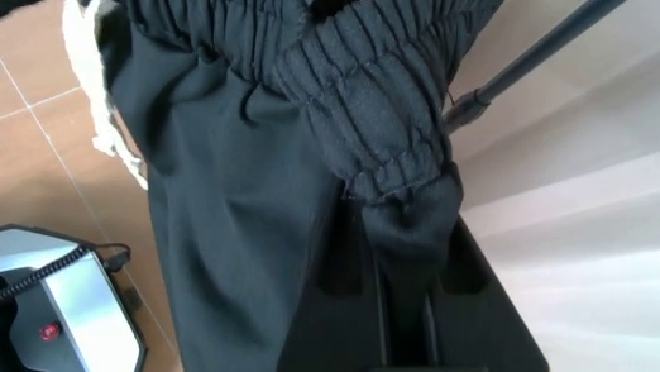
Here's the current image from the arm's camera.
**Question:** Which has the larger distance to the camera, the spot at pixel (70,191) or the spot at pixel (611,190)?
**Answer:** the spot at pixel (70,191)

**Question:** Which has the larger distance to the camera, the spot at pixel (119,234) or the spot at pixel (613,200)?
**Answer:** the spot at pixel (119,234)

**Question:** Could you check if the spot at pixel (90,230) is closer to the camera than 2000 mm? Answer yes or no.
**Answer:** yes

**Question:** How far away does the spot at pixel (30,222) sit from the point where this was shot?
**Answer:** 1081 mm

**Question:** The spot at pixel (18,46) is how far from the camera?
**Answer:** 1189 mm

